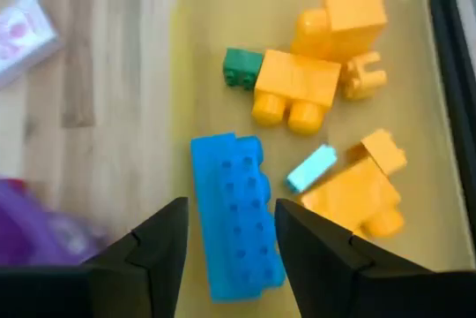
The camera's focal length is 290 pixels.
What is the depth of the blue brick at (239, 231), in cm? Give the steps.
True size: about 12.7 cm
Opposite edges: (225, 133), (249, 300)
Size in the image = sqrt((249 - 225)^2 + (300 - 133)^2) = 169 px
Depth = focal length * true size / size in the image = 290 * 12.7 / 169 = 21.8 cm
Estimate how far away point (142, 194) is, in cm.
27.2
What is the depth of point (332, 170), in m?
0.240
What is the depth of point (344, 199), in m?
0.211
